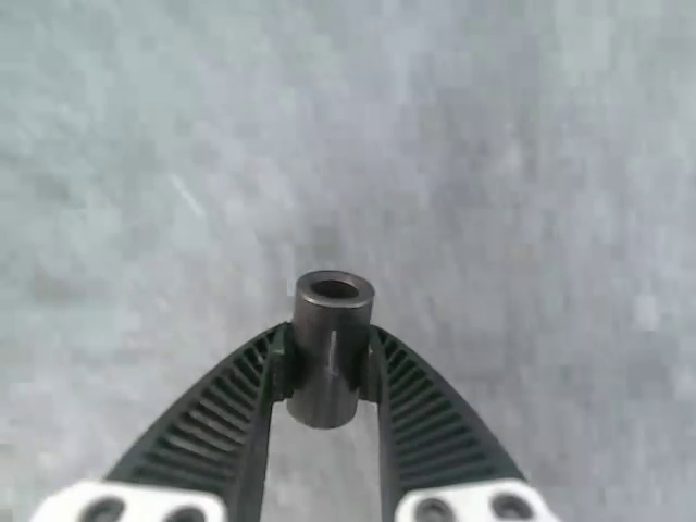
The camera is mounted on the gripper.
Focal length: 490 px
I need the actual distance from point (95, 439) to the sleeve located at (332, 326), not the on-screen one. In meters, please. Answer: 0.097 meters
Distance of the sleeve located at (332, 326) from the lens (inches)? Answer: 4.3 inches
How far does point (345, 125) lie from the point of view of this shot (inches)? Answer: 6.4 inches
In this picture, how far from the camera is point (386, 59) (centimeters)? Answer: 16.7 centimeters
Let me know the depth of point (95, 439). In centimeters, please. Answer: 15.4 centimeters
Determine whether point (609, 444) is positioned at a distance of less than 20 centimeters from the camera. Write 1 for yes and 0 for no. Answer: 1
